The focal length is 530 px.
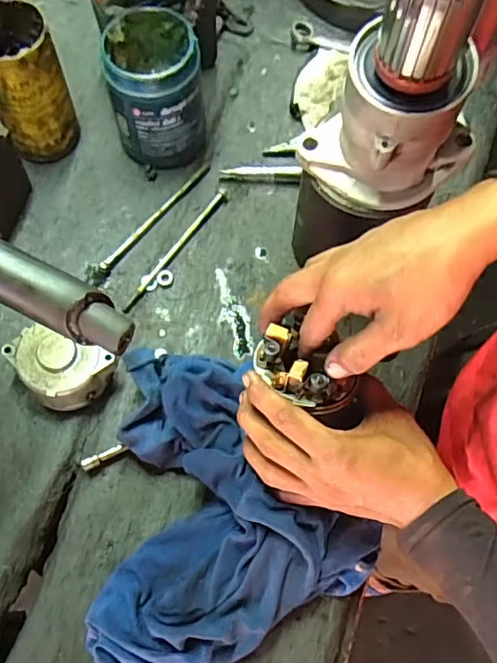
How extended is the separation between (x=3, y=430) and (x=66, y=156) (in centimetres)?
31.8

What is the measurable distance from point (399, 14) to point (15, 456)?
43.0cm

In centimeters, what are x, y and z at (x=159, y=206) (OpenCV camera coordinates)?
(-9.7, -12.1, 61.4)

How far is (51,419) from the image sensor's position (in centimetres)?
49.1

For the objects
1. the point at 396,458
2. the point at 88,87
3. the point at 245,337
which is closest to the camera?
the point at 396,458

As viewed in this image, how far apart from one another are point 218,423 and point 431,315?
0.20 m

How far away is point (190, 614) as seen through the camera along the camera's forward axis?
395 mm

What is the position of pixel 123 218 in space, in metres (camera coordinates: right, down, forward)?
(-0.133, -0.108, 0.603)

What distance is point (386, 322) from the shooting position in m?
0.34

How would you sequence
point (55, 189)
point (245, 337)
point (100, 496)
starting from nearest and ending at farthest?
point (100, 496)
point (245, 337)
point (55, 189)

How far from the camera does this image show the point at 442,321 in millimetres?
338

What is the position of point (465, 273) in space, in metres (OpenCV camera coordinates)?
(0.124, -0.027, 0.327)

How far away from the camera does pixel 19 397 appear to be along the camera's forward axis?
501 millimetres

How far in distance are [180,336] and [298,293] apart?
17.8 cm

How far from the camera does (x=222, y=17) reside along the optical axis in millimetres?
730

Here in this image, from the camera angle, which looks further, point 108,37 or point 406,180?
point 108,37

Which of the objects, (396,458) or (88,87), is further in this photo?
(88,87)

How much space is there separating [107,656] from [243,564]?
13.1 cm

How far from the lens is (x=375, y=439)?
0.37 metres

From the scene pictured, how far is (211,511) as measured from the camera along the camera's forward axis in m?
0.44

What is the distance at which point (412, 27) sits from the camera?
35.9 centimetres

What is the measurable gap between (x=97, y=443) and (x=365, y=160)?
1.067ft

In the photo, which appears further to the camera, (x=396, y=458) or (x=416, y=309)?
(x=396, y=458)
